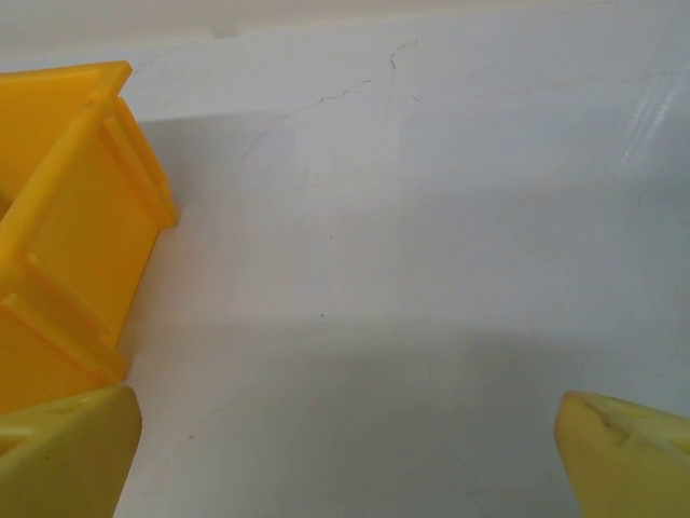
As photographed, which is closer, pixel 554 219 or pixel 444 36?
pixel 554 219

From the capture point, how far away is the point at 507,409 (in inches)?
6.08

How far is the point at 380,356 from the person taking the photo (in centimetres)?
17.3

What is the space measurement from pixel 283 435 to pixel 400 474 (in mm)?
45

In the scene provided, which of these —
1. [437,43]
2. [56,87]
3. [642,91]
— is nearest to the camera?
[56,87]

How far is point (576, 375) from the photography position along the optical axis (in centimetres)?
16.0

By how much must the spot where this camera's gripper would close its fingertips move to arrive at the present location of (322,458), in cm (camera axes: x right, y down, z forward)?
(-0.9, 3.8, 5.7)

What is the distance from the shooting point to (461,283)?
19.1 centimetres

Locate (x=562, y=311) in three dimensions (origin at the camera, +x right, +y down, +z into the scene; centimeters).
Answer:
(9.2, 2.2, 17.7)

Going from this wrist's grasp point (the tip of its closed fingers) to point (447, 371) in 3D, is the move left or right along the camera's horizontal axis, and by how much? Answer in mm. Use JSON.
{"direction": "right", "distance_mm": 40}

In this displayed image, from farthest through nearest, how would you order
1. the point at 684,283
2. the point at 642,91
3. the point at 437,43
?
the point at 437,43 > the point at 642,91 > the point at 684,283

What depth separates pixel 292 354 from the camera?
17.8cm

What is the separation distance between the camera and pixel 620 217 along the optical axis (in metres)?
0.205

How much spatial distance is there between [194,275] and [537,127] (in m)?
0.215

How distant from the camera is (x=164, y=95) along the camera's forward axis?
32.4cm

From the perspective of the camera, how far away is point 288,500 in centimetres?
14.3

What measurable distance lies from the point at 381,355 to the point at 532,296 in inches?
2.80

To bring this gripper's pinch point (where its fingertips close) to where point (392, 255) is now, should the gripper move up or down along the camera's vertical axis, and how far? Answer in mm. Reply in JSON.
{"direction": "up", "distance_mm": 35}

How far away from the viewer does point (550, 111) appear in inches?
10.36

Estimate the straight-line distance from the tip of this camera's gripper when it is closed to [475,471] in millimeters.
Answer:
76

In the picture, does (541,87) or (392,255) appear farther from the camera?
(541,87)

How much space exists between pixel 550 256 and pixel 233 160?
189 millimetres

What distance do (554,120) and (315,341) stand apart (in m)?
0.201

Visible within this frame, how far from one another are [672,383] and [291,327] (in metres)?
0.148

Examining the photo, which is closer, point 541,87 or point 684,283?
point 684,283

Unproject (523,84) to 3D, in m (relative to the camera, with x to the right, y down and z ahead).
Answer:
(0.122, -0.118, 0.285)

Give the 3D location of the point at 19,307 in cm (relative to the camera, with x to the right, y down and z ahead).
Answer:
(-9.6, 1.4, 12.5)
